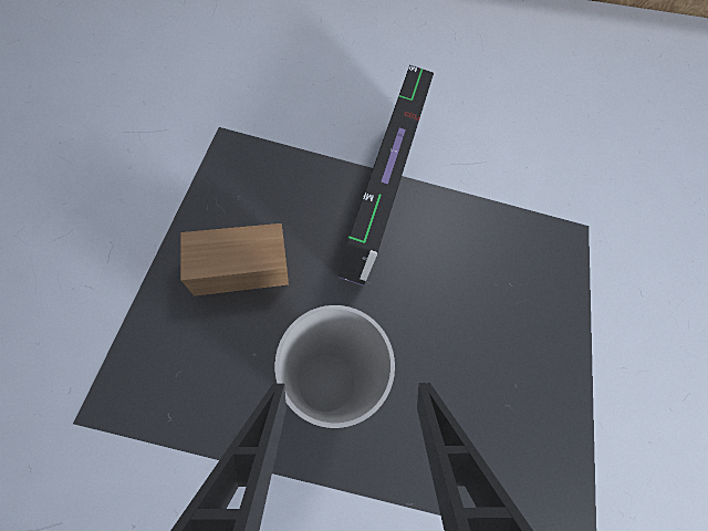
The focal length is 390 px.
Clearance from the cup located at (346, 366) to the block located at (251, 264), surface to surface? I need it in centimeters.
5.5 cm
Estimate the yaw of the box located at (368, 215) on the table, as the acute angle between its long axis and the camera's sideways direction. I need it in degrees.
73 degrees
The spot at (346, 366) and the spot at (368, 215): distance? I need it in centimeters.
11.3 cm
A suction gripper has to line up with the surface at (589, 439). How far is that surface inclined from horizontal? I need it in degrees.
2 degrees
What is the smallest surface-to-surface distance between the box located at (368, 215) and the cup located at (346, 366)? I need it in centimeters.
5.3 cm
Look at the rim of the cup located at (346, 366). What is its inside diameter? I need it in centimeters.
5.6 cm
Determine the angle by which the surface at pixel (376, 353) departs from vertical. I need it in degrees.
4 degrees
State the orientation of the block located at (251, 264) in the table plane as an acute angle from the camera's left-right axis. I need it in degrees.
10 degrees
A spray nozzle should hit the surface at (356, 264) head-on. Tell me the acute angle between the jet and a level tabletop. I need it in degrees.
0 degrees
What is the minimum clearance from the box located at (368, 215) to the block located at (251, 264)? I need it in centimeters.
4.0 cm
